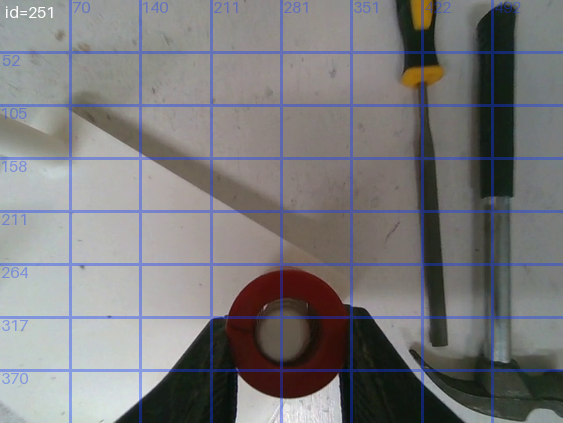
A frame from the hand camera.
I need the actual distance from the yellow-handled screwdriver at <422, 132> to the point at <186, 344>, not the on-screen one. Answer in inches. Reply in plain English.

Measured point to point, the yellow-handled screwdriver at <422, 132> and the point at <186, 344> are 5.4 in apart.

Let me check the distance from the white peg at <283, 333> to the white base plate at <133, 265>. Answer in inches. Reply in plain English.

Measured point to point, the white peg at <283, 333> and the white base plate at <133, 265> are 3.6 in apart.

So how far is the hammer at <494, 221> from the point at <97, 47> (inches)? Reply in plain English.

The Euclidean distance from the hammer at <494, 221> to the point at <97, 47> measures 8.0 in.

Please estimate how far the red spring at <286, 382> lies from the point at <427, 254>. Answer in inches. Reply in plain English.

The estimated distance from the point at <427, 254> to the red spring at <286, 382> is 3.8 in.

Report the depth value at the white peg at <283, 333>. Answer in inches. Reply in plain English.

The image puts the white peg at <283, 333> at a depth of 3.3 in.

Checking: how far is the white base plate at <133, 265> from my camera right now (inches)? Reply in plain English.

The distance between the camera and the white base plate at <133, 265> comes out to 5.8 in.

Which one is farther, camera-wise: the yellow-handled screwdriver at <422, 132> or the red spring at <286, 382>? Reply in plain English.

Checking the yellow-handled screwdriver at <422, 132> against the red spring at <286, 382>, the farther from the camera turns out to be the yellow-handled screwdriver.

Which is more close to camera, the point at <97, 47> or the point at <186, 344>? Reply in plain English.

Between the point at <97, 47> and the point at <186, 344>, the one more in the foreground is the point at <186, 344>.

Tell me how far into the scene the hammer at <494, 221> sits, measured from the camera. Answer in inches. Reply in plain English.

From the look of it, the hammer at <494, 221> is 5.6 in from the camera.

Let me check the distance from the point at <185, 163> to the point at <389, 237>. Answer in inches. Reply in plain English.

The 3D distance between the point at <185, 163> and the point at <389, 237> comes to 4.0 in.

